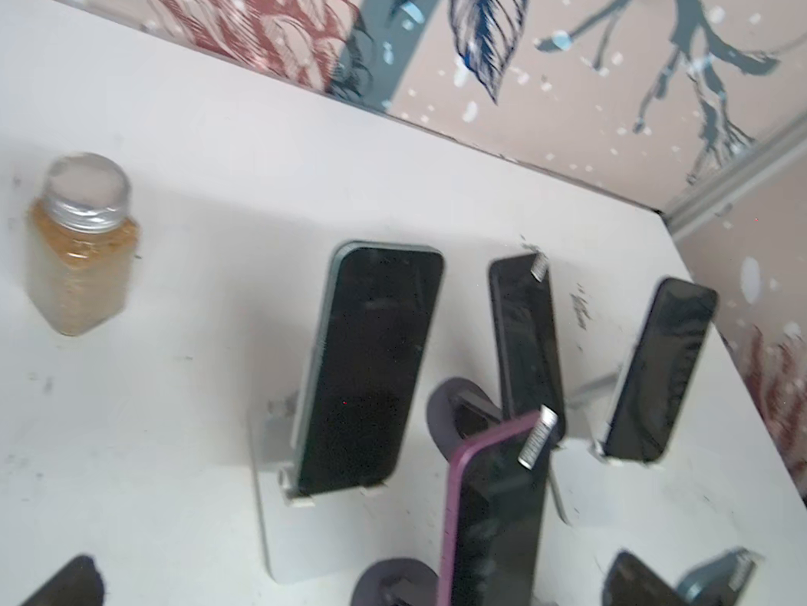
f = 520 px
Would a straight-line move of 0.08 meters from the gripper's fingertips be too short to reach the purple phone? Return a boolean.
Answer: True
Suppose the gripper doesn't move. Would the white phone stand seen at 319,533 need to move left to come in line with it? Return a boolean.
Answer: False
